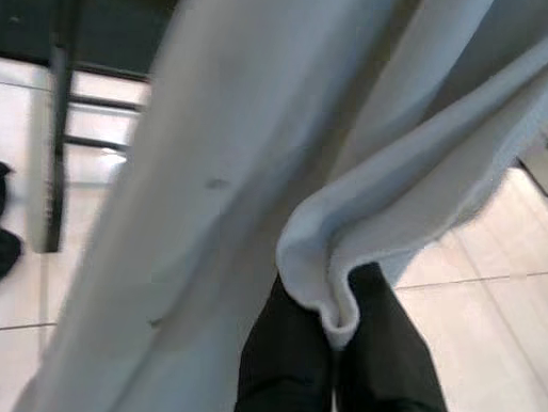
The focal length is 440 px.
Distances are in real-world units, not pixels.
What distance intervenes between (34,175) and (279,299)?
2.798 ft

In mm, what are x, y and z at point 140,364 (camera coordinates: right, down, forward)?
(-35, 41, 114)

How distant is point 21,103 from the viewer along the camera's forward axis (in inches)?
33.76

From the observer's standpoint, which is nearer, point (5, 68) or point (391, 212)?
point (391, 212)

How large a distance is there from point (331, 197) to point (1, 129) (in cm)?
91.8

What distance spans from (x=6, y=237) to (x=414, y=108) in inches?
30.66

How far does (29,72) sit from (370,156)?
1.011m

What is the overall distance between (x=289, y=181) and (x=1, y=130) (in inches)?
35.30

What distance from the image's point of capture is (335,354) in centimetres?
6.5

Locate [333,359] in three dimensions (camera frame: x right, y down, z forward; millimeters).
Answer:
(9, 23, 64)

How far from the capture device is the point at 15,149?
80.7cm

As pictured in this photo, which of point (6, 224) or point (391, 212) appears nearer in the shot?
point (391, 212)

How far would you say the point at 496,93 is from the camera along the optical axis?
0.071 m

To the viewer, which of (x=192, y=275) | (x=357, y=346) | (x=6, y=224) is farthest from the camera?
(x=6, y=224)

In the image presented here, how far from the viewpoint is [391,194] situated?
0.074 m

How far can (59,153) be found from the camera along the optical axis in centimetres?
71.7

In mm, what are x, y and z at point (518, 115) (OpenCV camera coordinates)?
(41, -15, 69)

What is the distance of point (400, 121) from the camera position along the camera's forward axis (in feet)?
0.269

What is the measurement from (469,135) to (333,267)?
0.107 ft

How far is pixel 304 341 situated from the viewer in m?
0.062

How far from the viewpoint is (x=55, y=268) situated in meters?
0.725

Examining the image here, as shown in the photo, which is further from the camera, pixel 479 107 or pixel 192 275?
pixel 192 275

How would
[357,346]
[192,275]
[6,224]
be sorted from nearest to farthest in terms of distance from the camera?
[357,346]
[192,275]
[6,224]
